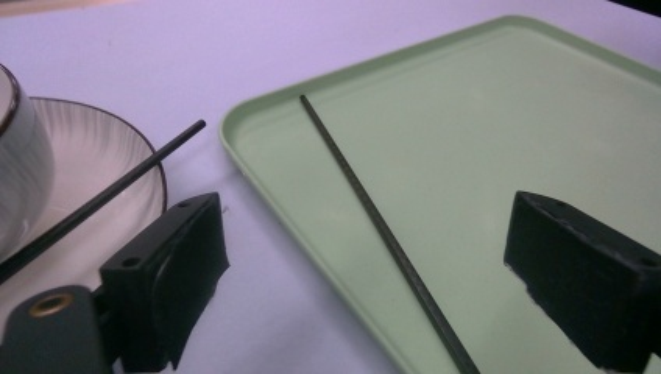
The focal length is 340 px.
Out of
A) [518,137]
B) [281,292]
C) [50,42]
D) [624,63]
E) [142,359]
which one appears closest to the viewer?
[142,359]

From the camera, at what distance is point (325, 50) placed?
12.17 inches

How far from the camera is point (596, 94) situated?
29.7 cm

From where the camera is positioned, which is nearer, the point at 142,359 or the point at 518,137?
the point at 142,359

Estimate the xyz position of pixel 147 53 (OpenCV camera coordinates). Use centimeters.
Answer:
(-15.2, -11.1, 27.9)

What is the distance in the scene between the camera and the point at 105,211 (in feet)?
0.541

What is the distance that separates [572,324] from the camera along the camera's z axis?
7.3 centimetres

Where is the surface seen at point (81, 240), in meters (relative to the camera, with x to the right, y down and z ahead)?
(-0.116, 0.025, 0.156)

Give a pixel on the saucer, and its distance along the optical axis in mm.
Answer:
(102,164), 178 mm

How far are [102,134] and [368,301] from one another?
0.163 metres

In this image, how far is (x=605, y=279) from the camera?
6.6 centimetres

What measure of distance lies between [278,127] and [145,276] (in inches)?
6.93

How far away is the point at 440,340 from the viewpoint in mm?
146

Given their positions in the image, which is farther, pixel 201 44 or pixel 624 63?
pixel 624 63

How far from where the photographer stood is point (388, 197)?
0.195 metres

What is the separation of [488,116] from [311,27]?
194 millimetres

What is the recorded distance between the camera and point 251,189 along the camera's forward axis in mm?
194

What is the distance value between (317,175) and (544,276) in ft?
0.452

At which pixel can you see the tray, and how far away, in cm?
[498,117], 25.8 cm
